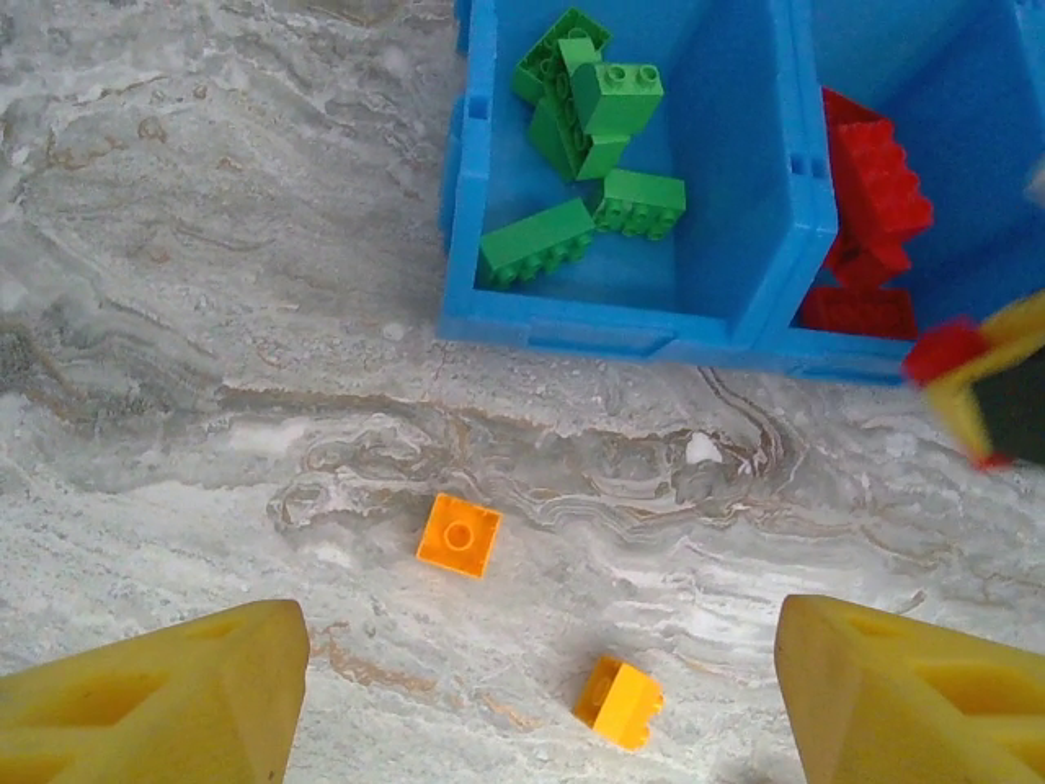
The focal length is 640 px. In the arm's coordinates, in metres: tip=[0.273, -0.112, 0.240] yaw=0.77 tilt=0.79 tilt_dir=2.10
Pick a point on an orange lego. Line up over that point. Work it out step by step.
Orange lego: pixel (459, 538)
Where the gripper would land: (428, 614)
Gap right in the image ≈ 0.012 m
Gap up in the image ≈ 0.033 m
Image right, in the arm's axes = (cos(yaw), sin(yaw)) = (cos(0.77), sin(0.77)) = (0.718, 0.696)
Image up, in the arm's axes = (-sin(yaw), cos(yaw)) = (-0.696, 0.718)
Move = gap right × image right + gap up × image up = 0.012 × (0.718, 0.696) + 0.033 × (-0.696, 0.718) = (-0.014, 0.032) m
Goal = tip + move = (0.273, -0.112) + (-0.014, 0.032) = (0.259, -0.080) m
Distance to move = √((-0.014)² + 0.032²) = 0.035 m
Lined up to begin with (within 0.02 m)? 0.035 ≥ 0.02, so no
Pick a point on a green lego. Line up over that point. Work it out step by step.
Green lego: pixel (632, 203)
Where the gripper would land: (428, 614)
Gap right in the image ≈ 0.097 m
Gap up in the image ≈ 0.212 m
Image right, in the arm's axes = (cos(yaw), sin(yaw)) = (cos(0.77), sin(0.77)) = (0.718, 0.696)
Image up, in the arm's axes = (-sin(yaw), cos(yaw)) = (-0.696, 0.718)
Move = gap right × image right + gap up × image up = 0.097 × (0.718, 0.696) + 0.212 × (-0.696, 0.718) = (-0.078, 0.220) m
Goal = tip + move = (0.273, -0.112) + (-0.078, 0.220) = (0.195, 0.108) m
Distance to move = √((-0.078)² + 0.220²) = 0.233 m
Lined up to begin with (within 0.02 m)? 0.233 ≥ 0.02, so no
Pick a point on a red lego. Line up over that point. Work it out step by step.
Red lego: pixel (952, 343)
Where the gripper would land: (428, 614)
Gap right in the image ≈ 0.225 m
Gap up in the image ≈ 0.117 m
Image right, in the arm's axes = (cos(yaw), sin(yaw)) = (cos(0.77), sin(0.77)) = (0.718, 0.696)
Image up, in the arm's axes = (-sin(yaw), cos(yaw)) = (-0.696, 0.718)
Move = gap right × image right + gap up × image up = 0.225 × (0.718, 0.696) + 0.117 × (-0.696, 0.718) = (0.080, 0.241) m
Goal = tip + move = (0.273, -0.112) + (0.080, 0.241) = (0.353, 0.129) m
Distance to move = √(0.080² + 0.241²) = 0.254 m
Lined up to begin with (within 0.02 m)? 0.254 ≥ 0.02, so no
